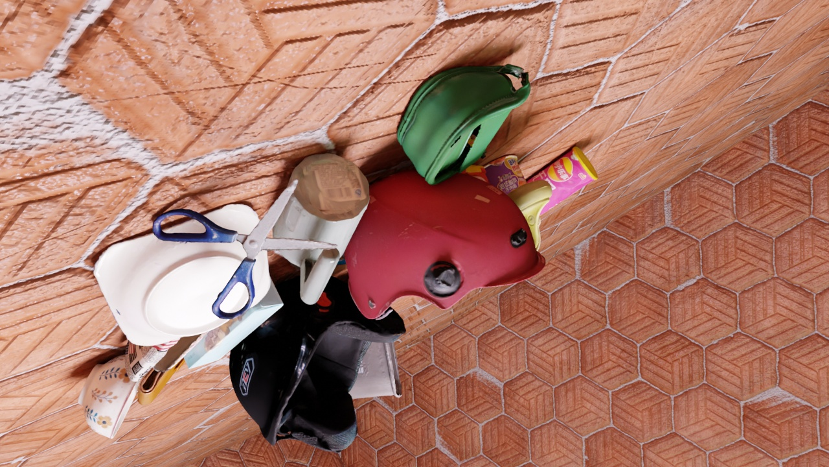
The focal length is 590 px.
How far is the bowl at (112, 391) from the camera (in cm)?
81.3
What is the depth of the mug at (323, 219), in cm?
60.6
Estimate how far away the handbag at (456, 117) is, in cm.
62.1
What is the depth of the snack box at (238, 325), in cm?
77.0
